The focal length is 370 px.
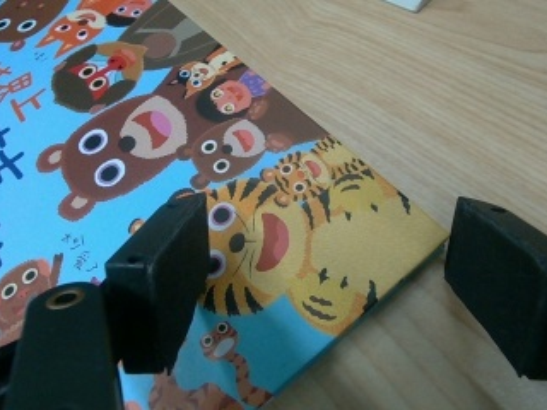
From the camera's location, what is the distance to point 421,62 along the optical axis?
0.143 meters

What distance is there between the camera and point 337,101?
0.141 meters

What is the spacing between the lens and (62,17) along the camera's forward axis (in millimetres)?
200

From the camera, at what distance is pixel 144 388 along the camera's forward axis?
3.43 inches

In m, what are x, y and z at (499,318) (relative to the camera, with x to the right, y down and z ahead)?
(0.044, 0.022, 0.070)

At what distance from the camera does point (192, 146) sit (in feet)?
0.462

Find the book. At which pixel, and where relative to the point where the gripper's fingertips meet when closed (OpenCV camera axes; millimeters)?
(33,128), offset (-116, -39, 49)

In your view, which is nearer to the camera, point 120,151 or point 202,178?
point 202,178

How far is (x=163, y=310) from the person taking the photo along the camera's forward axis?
69mm

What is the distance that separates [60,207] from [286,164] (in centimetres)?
7.8

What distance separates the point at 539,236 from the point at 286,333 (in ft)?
0.185

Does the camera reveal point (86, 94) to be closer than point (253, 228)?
No

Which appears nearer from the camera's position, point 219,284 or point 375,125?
point 219,284

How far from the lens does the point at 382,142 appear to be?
128 mm

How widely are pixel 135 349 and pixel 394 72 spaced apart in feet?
0.426

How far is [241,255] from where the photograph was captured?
0.099 metres

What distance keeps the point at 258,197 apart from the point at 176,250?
51 millimetres

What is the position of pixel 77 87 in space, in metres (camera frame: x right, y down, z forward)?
(-0.087, -0.052, 0.170)
